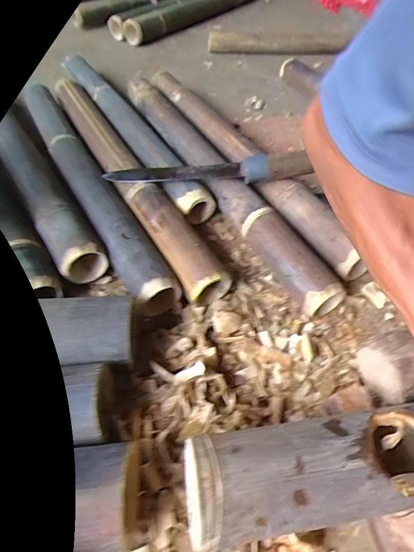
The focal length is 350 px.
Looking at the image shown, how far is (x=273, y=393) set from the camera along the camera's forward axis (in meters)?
0.40

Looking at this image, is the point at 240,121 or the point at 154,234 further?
the point at 240,121

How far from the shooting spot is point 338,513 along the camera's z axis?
25.9 centimetres

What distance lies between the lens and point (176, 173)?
1.774 ft

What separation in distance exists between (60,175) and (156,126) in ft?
0.71

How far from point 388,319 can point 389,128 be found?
1.080ft

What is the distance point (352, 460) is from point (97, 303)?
277 mm

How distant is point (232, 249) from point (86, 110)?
43.5 cm

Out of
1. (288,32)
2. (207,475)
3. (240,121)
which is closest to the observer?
(207,475)

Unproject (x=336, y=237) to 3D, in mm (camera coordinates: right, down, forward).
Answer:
(174, -52, 470)

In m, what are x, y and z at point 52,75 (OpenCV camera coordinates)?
(-0.462, -0.600, 1.050)

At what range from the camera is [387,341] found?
0.38 meters

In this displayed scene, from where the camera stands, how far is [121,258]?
45.4 centimetres

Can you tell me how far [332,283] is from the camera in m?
0.42

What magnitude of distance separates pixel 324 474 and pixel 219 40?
1.11 metres

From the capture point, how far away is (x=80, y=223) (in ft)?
1.57

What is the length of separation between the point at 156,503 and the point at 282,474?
0.427 feet

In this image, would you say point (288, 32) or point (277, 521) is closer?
point (277, 521)

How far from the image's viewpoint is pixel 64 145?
0.62m

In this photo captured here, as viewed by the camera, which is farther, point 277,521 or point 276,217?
point 276,217

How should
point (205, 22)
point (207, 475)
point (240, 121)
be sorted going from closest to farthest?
point (207, 475) → point (240, 121) → point (205, 22)

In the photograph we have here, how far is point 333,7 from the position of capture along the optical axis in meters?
1.22

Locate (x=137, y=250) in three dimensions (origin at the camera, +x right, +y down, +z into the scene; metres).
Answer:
(-0.089, -0.033, 0.451)
